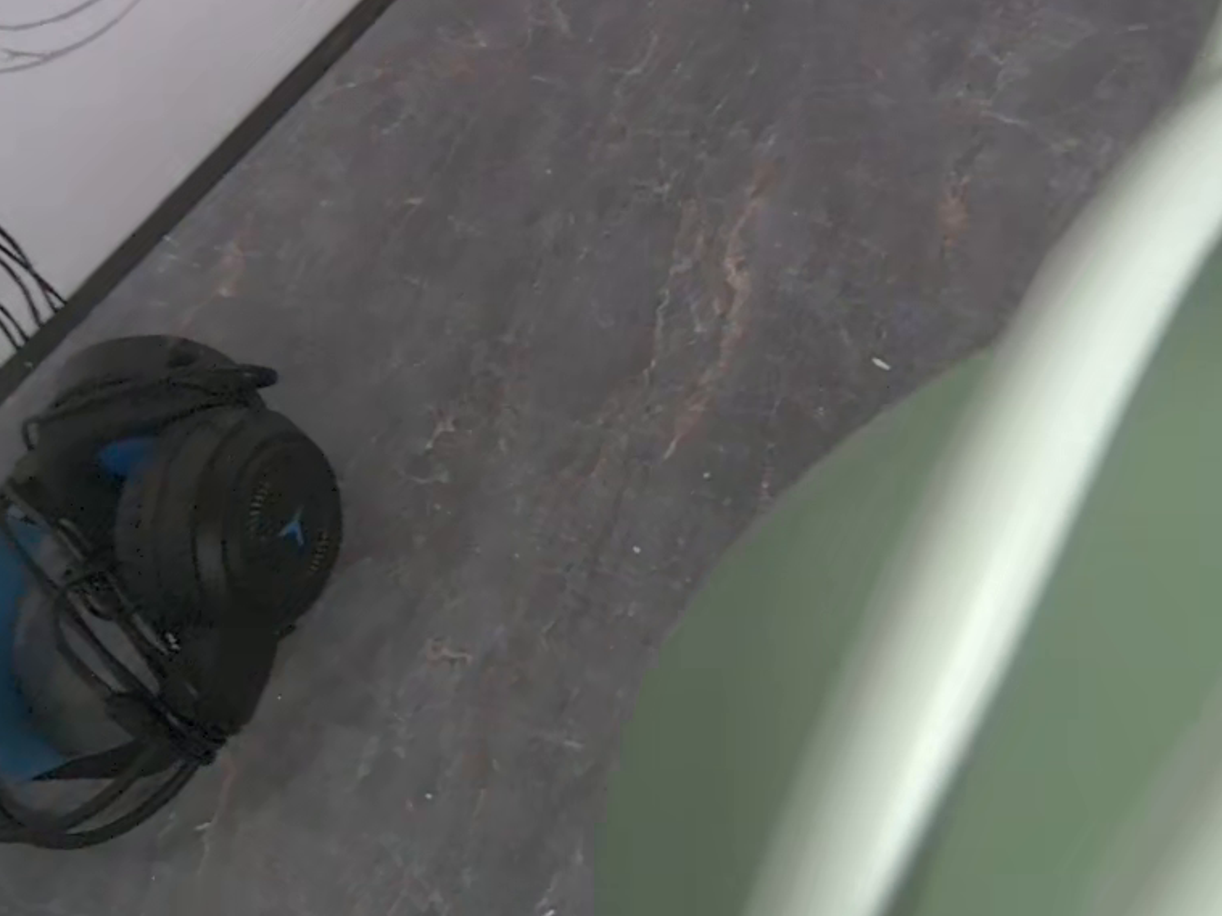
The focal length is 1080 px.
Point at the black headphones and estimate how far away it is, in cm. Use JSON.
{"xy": [155, 548], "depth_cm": 44.7}
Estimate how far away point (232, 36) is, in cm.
65.7
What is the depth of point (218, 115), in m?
0.678
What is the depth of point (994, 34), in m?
0.582
